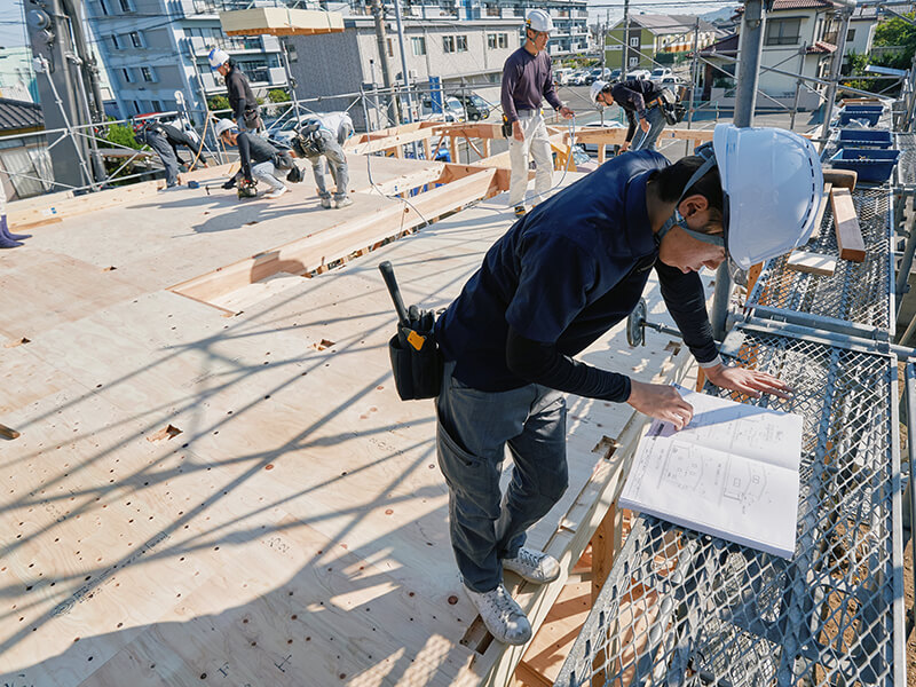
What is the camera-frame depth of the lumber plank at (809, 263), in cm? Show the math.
Edge pixels: (787, 259), (835, 267)
Physical size across the view ≈ 24.9 cm
Apparent size = √((835 - 787)² + (267 - 259)²) = 49 px
Focal length ≈ 550 px
Depth = focal length × physical size / apparent size = 550 × 24.9 / 49 = 279.5 cm
